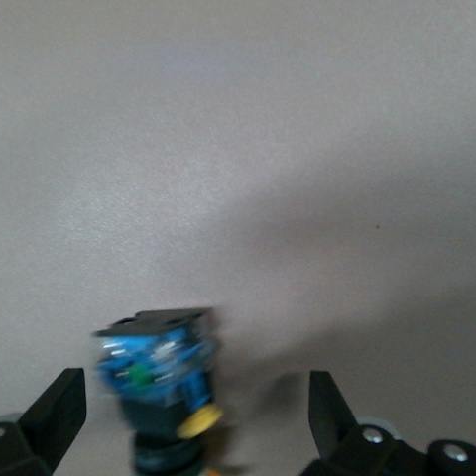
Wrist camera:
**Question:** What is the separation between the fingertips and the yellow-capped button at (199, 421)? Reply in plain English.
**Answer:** About 2.2 centimetres from the yellow-capped button at (199, 421).

